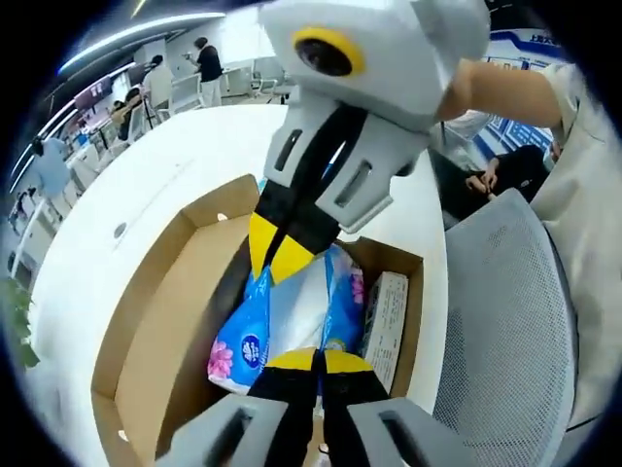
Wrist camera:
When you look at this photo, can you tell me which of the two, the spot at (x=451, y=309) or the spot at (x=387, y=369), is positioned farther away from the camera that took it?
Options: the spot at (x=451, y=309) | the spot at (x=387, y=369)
the spot at (x=451, y=309)
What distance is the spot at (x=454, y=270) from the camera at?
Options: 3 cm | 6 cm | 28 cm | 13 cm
28 cm
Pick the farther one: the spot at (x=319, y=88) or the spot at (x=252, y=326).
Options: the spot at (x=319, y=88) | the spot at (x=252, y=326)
the spot at (x=252, y=326)
